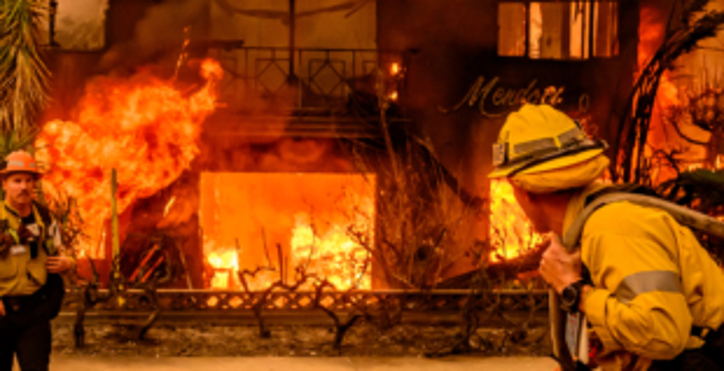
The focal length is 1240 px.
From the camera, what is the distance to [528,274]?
35.1 feet

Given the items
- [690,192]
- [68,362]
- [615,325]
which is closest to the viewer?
[615,325]

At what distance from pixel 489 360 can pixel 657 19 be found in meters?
9.84

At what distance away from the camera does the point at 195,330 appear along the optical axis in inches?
379

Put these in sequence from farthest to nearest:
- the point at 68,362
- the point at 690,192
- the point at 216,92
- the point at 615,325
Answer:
the point at 216,92, the point at 690,192, the point at 68,362, the point at 615,325

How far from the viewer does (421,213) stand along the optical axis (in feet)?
34.4

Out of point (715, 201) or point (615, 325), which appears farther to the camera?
point (715, 201)

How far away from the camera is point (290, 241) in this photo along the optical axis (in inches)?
663

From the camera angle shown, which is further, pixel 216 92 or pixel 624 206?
pixel 216 92

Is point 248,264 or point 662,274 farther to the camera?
point 248,264

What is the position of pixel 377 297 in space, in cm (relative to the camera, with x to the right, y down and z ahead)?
(12, 87, 970)

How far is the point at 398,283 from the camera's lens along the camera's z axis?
33.5 feet

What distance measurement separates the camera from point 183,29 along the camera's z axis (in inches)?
647

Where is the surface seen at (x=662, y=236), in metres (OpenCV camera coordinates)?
(0.79, 0.14, 3.28)

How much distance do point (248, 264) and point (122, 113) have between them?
3.44 meters

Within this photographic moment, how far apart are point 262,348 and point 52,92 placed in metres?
7.99

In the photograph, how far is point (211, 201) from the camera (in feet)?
56.4

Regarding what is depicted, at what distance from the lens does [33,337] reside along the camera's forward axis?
6263mm

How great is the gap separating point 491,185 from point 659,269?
12.7 m

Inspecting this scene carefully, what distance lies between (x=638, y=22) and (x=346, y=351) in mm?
9675

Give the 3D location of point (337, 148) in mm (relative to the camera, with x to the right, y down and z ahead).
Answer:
(-329, -507, 16754)

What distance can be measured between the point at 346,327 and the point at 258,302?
2.32 feet

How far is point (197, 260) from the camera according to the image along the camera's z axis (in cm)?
1653
